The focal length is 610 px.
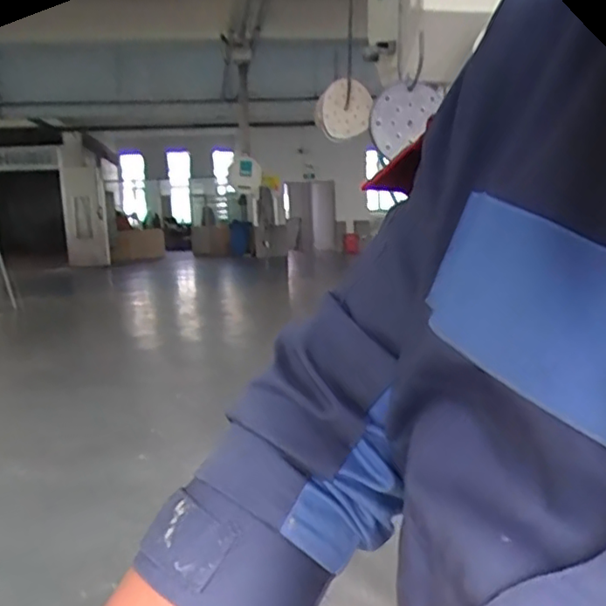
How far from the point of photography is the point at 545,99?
0.215 meters

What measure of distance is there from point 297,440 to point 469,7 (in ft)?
3.471

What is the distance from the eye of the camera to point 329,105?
138.5 centimetres

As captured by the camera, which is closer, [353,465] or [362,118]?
[353,465]

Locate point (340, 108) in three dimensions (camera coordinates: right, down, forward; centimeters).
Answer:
(8.7, -44.7, 140.2)

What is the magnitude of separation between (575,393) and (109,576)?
201.2cm

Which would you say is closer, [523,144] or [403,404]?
[523,144]

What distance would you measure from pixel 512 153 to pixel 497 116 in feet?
0.069

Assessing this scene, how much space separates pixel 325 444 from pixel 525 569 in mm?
127

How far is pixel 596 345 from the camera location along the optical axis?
182 millimetres

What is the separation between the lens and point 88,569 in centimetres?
191.8

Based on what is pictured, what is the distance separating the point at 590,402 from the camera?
0.598 ft

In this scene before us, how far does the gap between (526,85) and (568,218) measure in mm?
64

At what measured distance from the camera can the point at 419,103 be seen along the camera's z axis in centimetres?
103.9

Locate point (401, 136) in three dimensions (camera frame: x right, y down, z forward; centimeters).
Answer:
(16.8, -28.4, 104.3)

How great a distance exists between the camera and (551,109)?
20.7 cm

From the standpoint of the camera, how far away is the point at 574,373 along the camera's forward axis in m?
0.186

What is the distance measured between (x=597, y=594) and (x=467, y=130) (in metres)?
0.171

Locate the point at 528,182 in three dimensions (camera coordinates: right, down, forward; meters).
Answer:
(0.075, -0.040, 0.203)

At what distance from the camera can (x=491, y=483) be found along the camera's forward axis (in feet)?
0.718

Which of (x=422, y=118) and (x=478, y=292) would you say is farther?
(x=422, y=118)

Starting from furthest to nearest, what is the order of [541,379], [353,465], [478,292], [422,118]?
1. [422,118]
2. [353,465]
3. [478,292]
4. [541,379]

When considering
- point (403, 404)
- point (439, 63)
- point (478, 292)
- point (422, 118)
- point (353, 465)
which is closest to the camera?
point (478, 292)
